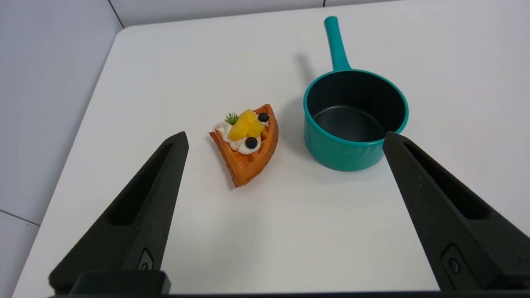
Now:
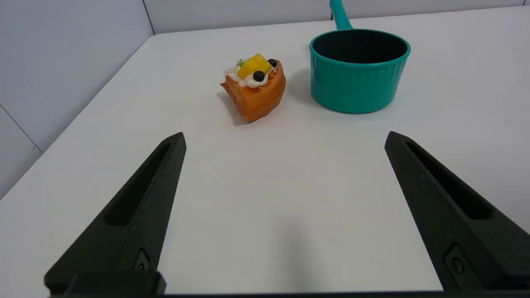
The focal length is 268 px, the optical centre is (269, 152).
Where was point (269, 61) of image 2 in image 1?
[259, 118]
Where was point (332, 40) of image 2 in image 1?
[327, 83]
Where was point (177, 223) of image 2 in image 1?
out of view
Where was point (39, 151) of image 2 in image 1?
[34, 223]
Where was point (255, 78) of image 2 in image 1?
[247, 145]
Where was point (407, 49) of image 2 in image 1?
[405, 116]
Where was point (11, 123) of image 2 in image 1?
out of view
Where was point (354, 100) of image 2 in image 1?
[348, 164]
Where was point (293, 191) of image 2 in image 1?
[290, 279]
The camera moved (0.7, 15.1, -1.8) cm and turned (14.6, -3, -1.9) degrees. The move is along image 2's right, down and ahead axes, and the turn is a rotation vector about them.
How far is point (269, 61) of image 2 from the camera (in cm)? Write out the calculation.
In image 1: (259, 118)
Lens distortion: small
Corrected for the turn = (259, 118) rotated by (-14.6, 3, 1.9) degrees = (273, 187)
Shift in y = 187 - 61 = 126 px
Pixels from centre = 187 - 152 = 35 px
Depth = (focal length * move down - pixels from centre * move ahead) / shift = (268 * 15.1 - 35 * (-1.8)) / 126 = (4046.8 - (-63)) / 126 = 4109.8 / 126 = 32.6 cm
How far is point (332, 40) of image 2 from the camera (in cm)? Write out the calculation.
In image 1: (327, 83)
Lens distortion: small
Corrected for the turn = (327, 83) rotated by (-14.6, 3, 1.9) degrees = (341, 154)
Shift in y = 154 - 40 = 114 px
Pixels from centre = 154 - 152 = 2 px
Depth = (focal length * move down - pixels from centre * move ahead) / shift = (268 * 15.1 - 2 * (-1.8)) / 114 = (4046.8 - (-3.6)) / 114 = 4050.4 / 114 = 35.5 cm
